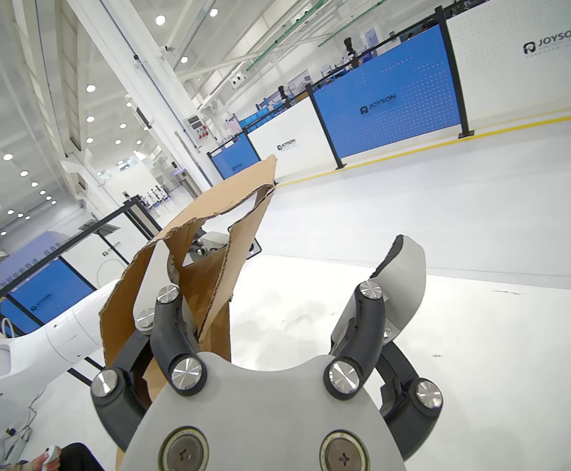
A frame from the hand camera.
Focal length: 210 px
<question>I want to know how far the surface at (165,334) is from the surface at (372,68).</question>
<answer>2.72m</answer>
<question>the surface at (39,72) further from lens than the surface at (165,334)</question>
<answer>yes</answer>
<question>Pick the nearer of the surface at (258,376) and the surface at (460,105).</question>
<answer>the surface at (258,376)</answer>
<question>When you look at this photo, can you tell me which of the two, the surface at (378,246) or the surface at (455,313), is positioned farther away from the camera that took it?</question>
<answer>the surface at (378,246)</answer>
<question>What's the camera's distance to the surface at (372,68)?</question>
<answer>1.96m</answer>
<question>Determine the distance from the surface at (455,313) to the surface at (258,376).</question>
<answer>0.39m</answer>
